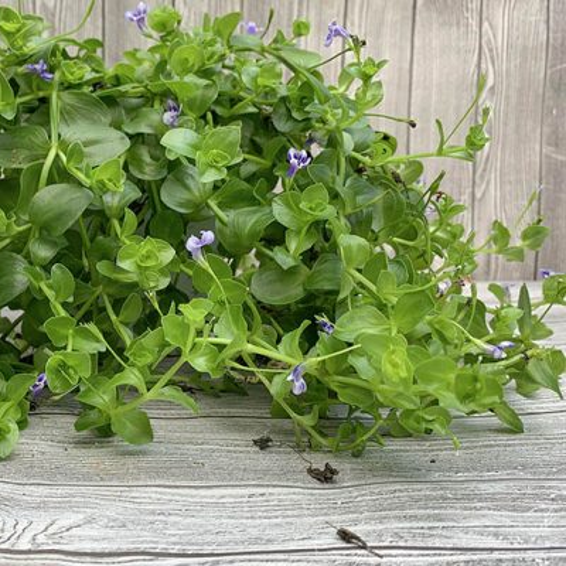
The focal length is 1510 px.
the plant debris seen at <354, 539> range from camera:
480 mm
distance camera to the spot at <47, 57>:
597 mm
Euclidean distance the green leaf seen at <98, 143> to the plant debris seen at <354, 539>:
192 mm
the green leaf seen at <98, 143> camera range:
585 mm
the spot at <360, 137> depth from viewpoint:
623 mm
